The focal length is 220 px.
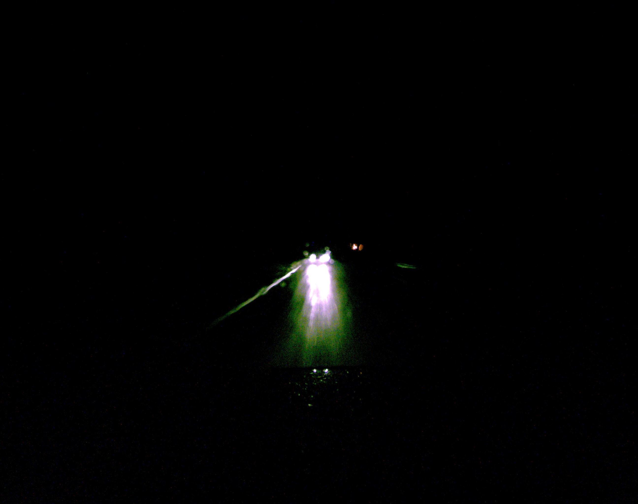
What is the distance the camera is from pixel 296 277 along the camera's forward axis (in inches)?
583

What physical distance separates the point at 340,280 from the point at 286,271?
5.33 m

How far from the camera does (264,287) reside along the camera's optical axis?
10065 mm

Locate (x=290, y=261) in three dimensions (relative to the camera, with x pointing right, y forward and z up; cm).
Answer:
(-397, 2989, -99)

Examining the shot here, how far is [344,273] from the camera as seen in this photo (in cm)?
1734

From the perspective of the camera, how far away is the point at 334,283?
11.6 meters

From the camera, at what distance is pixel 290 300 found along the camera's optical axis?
7.93 meters

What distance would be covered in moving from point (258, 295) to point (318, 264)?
1961 centimetres

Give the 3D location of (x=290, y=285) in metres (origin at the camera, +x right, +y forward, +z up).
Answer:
(-1.56, 11.65, -1.60)

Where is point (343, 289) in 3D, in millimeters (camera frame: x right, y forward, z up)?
(1037, 9975, -1544)

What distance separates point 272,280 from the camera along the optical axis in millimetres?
12039

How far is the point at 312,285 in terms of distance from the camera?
11233 millimetres

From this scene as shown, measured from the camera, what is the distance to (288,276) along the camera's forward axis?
1560 centimetres

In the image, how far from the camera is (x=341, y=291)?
953cm
